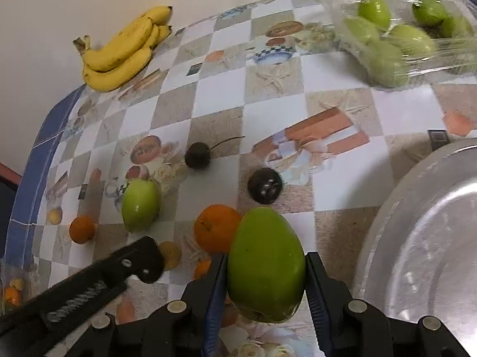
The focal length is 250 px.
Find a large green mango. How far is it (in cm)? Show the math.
Location: (266, 266)
Edge pixels: (227, 264), (305, 264)
Size in the image = 305 - 227 = 78 px
Real size ≈ 3.4 cm
Distance from the camera = focal length · real size / size in the image = 250 · 3.4 / 78 = 10.9 cm
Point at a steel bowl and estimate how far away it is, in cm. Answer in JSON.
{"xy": [472, 262], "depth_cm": 13.8}
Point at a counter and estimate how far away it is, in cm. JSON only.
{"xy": [281, 84], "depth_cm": 25.3}
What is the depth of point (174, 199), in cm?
24.5
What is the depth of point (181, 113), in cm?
28.9
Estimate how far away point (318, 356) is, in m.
0.15
